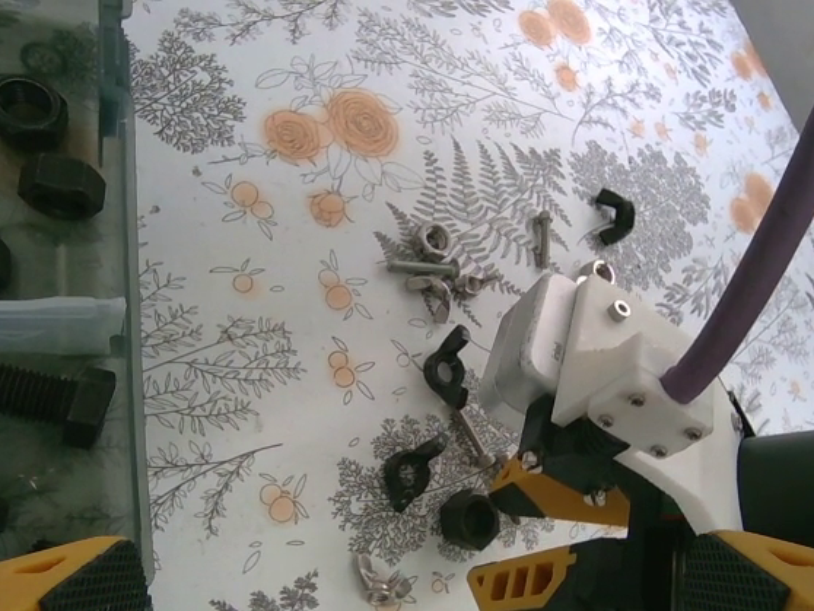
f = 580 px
Right now, the bolt at (x=37, y=400) is 6 in from the gripper tips.
